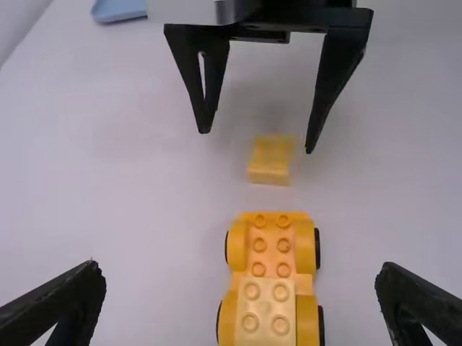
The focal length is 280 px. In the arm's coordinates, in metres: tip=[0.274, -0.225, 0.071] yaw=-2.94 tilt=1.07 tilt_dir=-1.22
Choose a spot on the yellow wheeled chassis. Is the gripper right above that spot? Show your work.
Yellow wheeled chassis: pixel (271, 245)
Going straight down, the gripper lands at: (272, 308)
Gap right in the image ≈ 0.000 m
Gap up in the image ≈ 0.038 m
Image right, in the arm's axes = (cos(yaw), sin(yaw)) = (cos(-2.94), sin(-2.94)) = (-0.980, -0.200)
Image up, in the arm's axes = (-sin(yaw), cos(yaw)) = (0.200, -0.980)
Move = gap right · image right + gap up · image up = 0.000 · (-0.980, -0.200) + 0.038 · (0.200, -0.980) = (0.008, -0.037) m
New position = tip + move = (0.274, -0.225) + (0.008, -0.037) = (0.282, -0.262) m
Length of the move = √(0.008² + (-0.037)²) = 0.038 m
Lined up (within 0.02 m)? 0.038 ≥ 0.02, so no
